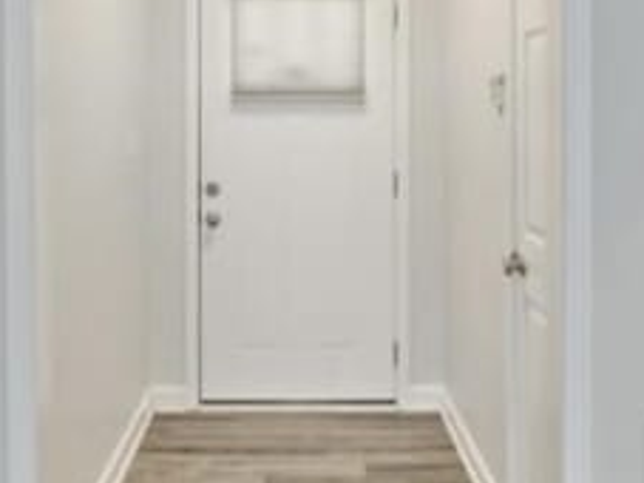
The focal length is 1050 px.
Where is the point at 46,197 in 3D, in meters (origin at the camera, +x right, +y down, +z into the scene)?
(-0.65, -0.11, 2.48)

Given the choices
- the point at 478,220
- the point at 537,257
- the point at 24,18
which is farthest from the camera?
the point at 478,220

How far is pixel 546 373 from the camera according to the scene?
2.58 metres

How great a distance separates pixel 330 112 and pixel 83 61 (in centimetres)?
170

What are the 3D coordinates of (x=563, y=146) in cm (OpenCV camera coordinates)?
(53, -21, 231)

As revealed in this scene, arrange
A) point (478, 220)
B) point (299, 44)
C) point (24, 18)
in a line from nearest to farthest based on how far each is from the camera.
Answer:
point (24, 18), point (478, 220), point (299, 44)

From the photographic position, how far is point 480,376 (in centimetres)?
400

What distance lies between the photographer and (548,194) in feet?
7.99

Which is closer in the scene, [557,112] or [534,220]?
[557,112]

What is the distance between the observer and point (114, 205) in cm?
397

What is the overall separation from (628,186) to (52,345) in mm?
1521

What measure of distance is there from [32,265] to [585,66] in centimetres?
129

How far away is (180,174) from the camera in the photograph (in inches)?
190

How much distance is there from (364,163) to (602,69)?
2.61 metres

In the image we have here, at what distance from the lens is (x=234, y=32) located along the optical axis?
4765mm

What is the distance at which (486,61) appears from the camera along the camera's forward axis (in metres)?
3.74

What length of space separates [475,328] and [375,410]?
0.95 metres

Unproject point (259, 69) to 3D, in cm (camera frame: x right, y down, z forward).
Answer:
(-29, -80, 480)

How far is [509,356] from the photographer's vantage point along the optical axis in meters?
3.44

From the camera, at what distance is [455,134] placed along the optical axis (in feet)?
14.9

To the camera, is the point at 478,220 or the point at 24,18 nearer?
the point at 24,18

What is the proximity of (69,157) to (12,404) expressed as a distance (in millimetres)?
982

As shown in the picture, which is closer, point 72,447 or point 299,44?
point 72,447
